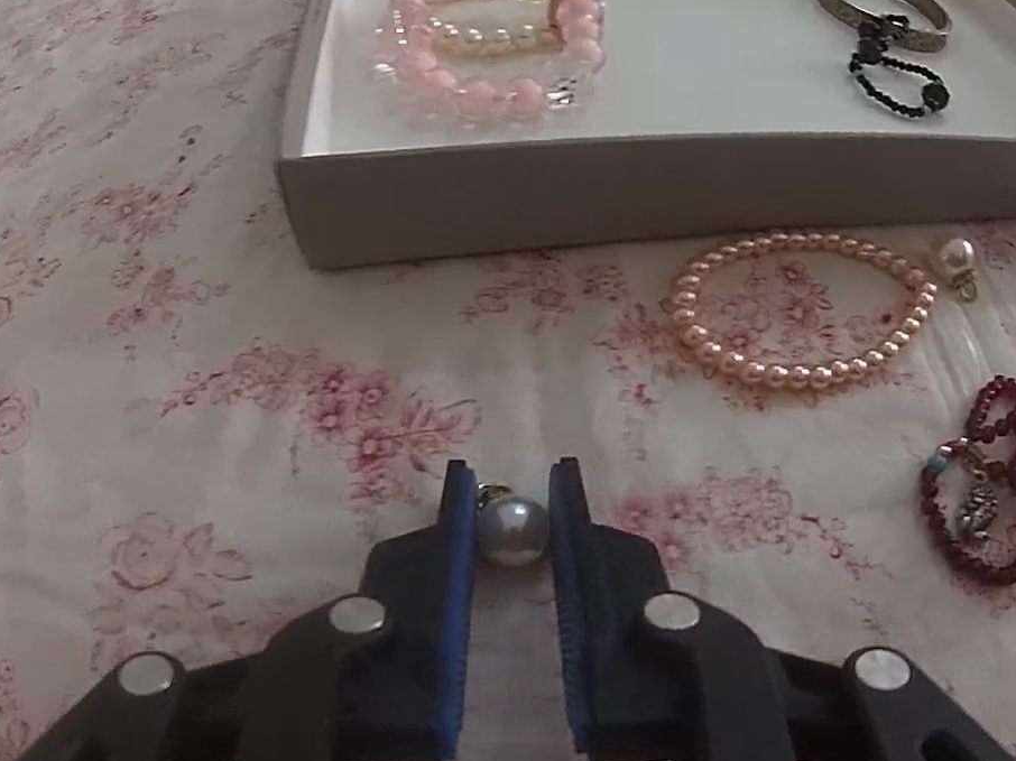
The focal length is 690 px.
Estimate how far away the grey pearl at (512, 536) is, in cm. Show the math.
True span ≈ 1.3 cm
Edges: (512, 494), (512, 566)
Apparent span = 566 − 494 = 72 px
Distance = focal length × true span ÷ apparent span = 690 × 1.3 ÷ 72 = 12.5 cm
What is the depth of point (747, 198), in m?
0.161
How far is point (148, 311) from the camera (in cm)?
15.9
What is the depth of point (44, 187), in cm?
19.4
